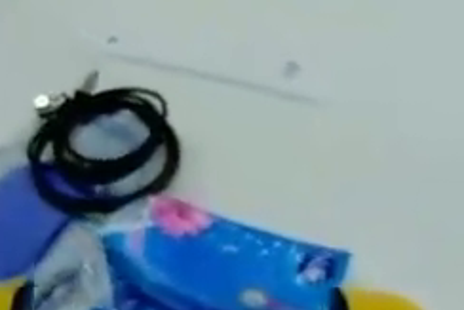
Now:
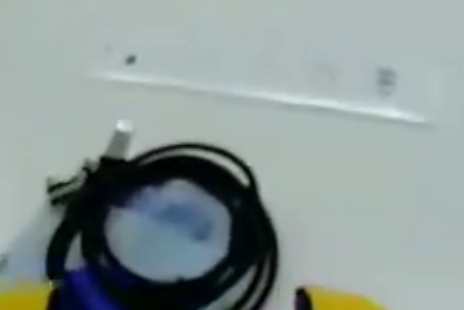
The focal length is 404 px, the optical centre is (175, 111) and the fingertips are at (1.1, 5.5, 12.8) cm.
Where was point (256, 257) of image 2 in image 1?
[157, 149]
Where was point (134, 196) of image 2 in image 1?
[93, 118]
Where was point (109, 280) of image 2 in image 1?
[68, 167]
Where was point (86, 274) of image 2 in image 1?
[54, 163]
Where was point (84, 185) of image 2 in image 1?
[61, 106]
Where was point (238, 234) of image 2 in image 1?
[151, 141]
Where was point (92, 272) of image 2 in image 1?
[58, 162]
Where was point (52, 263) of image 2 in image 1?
[31, 156]
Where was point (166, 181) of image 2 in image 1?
[116, 110]
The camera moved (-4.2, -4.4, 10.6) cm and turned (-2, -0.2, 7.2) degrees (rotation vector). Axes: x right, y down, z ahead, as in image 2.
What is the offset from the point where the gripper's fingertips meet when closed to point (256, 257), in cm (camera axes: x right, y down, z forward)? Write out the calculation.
Same point in image 1: (157, 149)
Lens distortion: too large to triangulate
Depth ≈ 16.0 cm
Right of the camera ≈ 3.4 cm
Down from the camera ≈ 6.1 cm
Offset = (right, down, depth) - fingertips = (3.4, 6.1, 16.0) - (1.1, 5.5, 12.8) = (2.3, 0.6, 3.2) cm
Between the fingers? no
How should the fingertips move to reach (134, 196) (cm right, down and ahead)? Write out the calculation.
Same point in image 1: (93, 118)
Lens distortion: small
With the camera's turn undone = (93, 118) rotated by (2, 0.2, -7.2) degrees = (95, 114)
Parallax in y = 114 - 196 = -82 px
Pixels from centre = 114 - 111 = 3 px
Depth = (focal length * move down - pixels from centre * move ahead) / parallax = (404 * (-4.4) - 3 * 10.6) / (-82) = (-1777.6 - 31.8) / (-82) = -1809.4 / (-82) = 22.1 cm
Right of the camera = (x - centre x) * depth / focal length = (134 - 175) * 22.1 / 404 = -2.2 cm
Down from the camera = (y - centre y) * depth / focal length = (196 - 111) * 22.1 / 404 = 4.6 cm
Offset = (right, down, depth) - fingertips = (-2.2, 4.6, 22.1) - (1.1, 5.5, 12.8) = (-3.3, -0.9, 9.3) cm
Between the fingers? no
